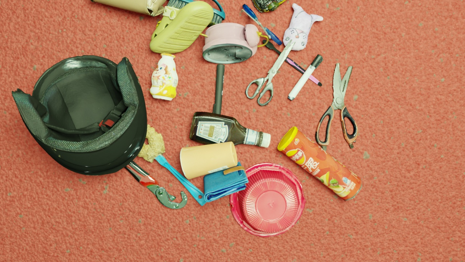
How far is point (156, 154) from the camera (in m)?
0.803
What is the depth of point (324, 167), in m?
0.786
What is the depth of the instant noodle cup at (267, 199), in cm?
82.4
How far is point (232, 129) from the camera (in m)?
0.797
